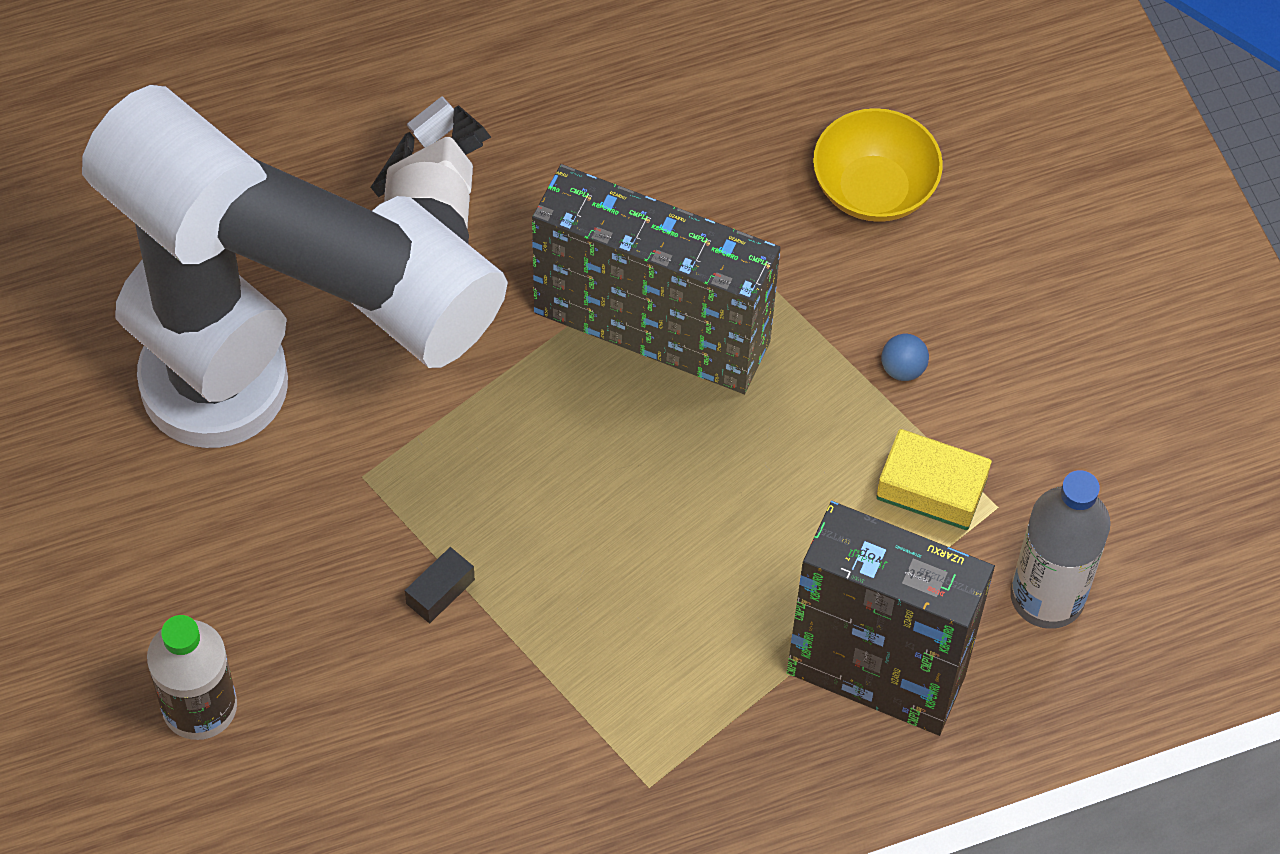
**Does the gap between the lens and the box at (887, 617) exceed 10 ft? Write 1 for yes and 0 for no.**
0

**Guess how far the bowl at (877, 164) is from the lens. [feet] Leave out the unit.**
9.6

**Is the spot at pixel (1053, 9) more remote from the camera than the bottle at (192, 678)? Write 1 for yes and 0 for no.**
1

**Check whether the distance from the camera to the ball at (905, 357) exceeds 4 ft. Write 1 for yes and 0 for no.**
1

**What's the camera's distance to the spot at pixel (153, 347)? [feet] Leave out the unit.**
8.8

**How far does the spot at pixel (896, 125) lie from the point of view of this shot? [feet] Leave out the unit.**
9.6

